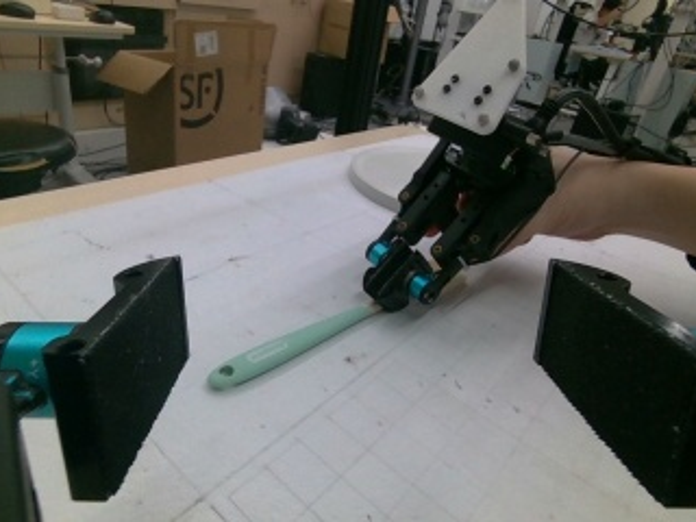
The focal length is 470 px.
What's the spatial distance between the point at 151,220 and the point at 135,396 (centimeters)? Roughly 31.8 cm in a straight line.
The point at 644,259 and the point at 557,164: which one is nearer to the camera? The point at 557,164 sits closer.
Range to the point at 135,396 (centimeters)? Approximately 7.4 cm.
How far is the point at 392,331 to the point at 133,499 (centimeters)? Estimated: 16.8 cm.
